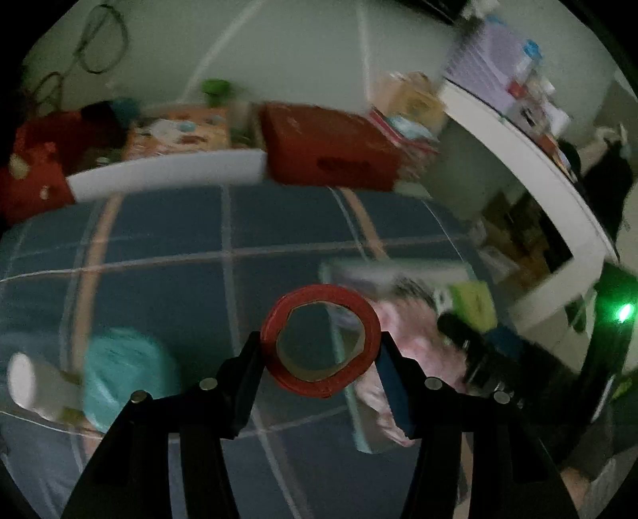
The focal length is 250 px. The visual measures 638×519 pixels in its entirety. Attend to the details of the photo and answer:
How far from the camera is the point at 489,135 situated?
0.484 meters

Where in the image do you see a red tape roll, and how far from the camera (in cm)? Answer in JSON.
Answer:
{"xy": [320, 340], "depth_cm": 27.8}

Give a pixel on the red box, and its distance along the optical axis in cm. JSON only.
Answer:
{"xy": [331, 148], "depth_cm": 49.3}

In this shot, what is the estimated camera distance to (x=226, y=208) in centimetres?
34.8

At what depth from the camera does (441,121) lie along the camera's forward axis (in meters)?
0.642

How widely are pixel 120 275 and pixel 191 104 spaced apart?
20.86 inches

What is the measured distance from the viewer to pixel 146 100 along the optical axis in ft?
1.321

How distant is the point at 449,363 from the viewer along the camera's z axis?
0.197 m

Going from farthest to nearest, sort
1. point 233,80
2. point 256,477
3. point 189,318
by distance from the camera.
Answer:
point 233,80 → point 189,318 → point 256,477

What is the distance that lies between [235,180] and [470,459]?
0.613 meters

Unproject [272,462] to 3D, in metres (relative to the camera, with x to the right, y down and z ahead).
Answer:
(-0.045, 0.187, 0.189)

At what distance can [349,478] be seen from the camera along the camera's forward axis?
19.5 centimetres

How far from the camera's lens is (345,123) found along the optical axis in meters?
0.583

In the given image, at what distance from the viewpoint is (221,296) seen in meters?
0.271

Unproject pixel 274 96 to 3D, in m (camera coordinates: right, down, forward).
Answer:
(-0.124, -0.503, 0.549)

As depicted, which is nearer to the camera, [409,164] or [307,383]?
[307,383]

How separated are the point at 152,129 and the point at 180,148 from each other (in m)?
0.105

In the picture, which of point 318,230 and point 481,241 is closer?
point 318,230

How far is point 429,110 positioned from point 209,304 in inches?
32.04

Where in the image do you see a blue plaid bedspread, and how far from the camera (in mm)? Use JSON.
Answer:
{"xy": [160, 232], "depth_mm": 290}
